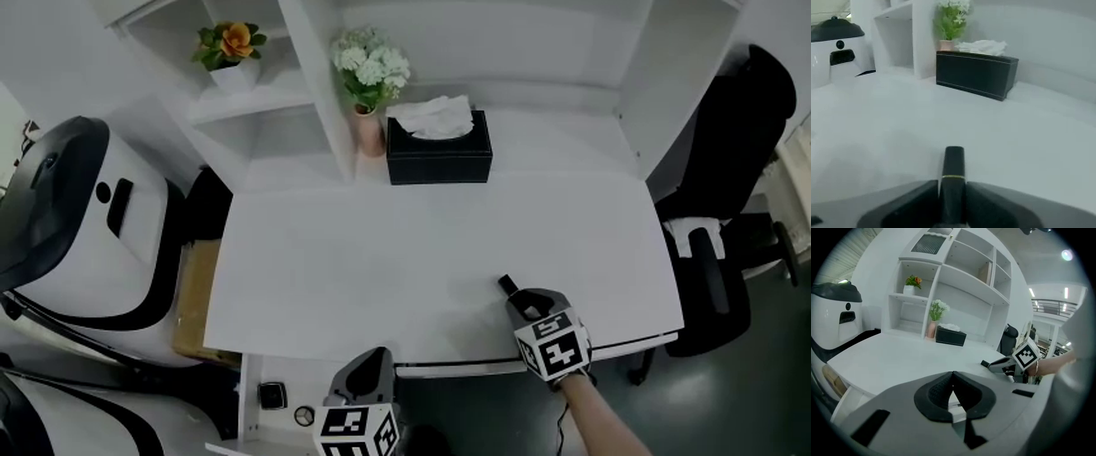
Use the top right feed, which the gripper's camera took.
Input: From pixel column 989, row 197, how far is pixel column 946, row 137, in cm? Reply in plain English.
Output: The 3D distance between pixel column 989, row 197 and pixel column 946, row 137 comes to 10.9 centimeters.
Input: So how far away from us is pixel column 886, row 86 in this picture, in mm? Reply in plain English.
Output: Pixel column 886, row 86 sits 366 millimeters from the camera.
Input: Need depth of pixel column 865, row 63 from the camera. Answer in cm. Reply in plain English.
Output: From the viewpoint of this photo, pixel column 865, row 63 is 79.7 centimeters away.
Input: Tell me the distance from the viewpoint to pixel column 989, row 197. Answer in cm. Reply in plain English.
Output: The z-distance from the camera to pixel column 989, row 197 is 7.7 centimeters.
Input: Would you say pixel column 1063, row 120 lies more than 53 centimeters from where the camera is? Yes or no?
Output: no
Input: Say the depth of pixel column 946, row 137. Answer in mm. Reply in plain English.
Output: The range from the camera to pixel column 946, row 137 is 178 millimeters.
